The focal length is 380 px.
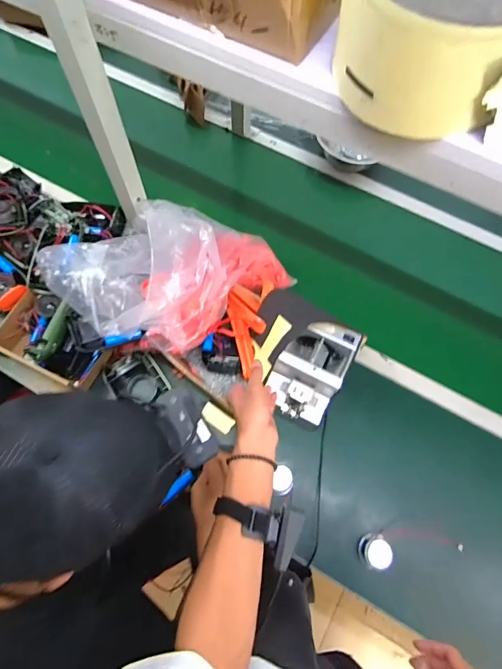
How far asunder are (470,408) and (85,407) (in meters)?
0.748

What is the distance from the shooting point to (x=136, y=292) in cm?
70.7

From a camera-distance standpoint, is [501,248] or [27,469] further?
[501,248]

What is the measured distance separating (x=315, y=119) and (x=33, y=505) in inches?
19.63

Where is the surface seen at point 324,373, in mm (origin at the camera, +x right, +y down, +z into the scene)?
(128, 68, 663)

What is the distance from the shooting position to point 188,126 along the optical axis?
3.597ft

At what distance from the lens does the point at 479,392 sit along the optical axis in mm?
1281

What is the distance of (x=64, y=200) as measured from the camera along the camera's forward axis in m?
0.932

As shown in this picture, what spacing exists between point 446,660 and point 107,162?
0.896m

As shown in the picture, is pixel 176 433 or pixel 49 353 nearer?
pixel 176 433

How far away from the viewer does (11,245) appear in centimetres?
79.3

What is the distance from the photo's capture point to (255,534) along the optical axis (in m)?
0.432

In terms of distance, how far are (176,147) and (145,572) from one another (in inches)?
43.96

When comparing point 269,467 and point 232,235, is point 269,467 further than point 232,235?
No

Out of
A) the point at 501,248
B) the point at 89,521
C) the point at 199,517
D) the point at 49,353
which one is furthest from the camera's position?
the point at 501,248

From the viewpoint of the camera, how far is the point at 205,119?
1.037m

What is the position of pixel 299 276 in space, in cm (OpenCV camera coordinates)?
(19.3, -22.9, 151.0)

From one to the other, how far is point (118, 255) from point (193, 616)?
60.4 cm

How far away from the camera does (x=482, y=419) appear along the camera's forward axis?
785 millimetres

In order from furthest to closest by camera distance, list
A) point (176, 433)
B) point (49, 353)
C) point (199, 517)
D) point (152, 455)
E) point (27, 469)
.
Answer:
1. point (49, 353)
2. point (199, 517)
3. point (176, 433)
4. point (152, 455)
5. point (27, 469)

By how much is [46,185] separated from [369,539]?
1.033 meters

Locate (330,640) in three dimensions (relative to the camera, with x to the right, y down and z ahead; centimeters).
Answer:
(25.4, 98.4, 122.5)

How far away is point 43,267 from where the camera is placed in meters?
0.698
